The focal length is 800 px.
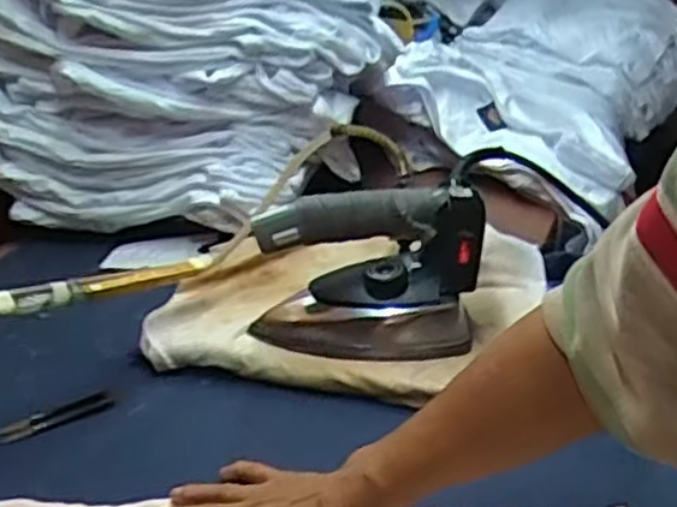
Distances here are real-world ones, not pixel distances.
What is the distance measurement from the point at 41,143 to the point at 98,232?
122 mm

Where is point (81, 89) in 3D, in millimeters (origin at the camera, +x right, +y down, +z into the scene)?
(-291, -185, 922)

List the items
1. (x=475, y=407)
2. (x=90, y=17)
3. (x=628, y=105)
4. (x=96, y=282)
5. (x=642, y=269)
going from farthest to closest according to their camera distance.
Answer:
(x=628, y=105), (x=90, y=17), (x=96, y=282), (x=475, y=407), (x=642, y=269)

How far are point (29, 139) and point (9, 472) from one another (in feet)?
1.454

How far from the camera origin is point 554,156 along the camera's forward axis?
96.4cm

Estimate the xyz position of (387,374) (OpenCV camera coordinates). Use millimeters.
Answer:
(42, 102, 674)

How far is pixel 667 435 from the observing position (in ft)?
1.211

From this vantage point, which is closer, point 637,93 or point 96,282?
point 96,282

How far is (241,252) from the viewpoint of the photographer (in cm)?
83.9

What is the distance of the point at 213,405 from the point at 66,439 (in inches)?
4.85

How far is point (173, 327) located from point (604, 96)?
823mm

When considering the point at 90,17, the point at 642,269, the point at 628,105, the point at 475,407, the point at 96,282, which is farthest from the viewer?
the point at 628,105

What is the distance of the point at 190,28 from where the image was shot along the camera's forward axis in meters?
0.888

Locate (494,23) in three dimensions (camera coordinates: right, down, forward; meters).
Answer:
(0.268, -0.394, 1.376)

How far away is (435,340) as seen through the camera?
2.266ft

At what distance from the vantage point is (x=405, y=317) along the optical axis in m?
0.692

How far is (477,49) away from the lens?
1.340 meters

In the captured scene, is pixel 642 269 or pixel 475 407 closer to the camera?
pixel 642 269

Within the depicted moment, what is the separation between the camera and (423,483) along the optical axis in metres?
0.507

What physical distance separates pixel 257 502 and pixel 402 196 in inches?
10.90

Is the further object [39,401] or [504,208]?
[504,208]

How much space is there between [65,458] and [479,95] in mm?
662

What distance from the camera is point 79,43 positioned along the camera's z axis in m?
0.913
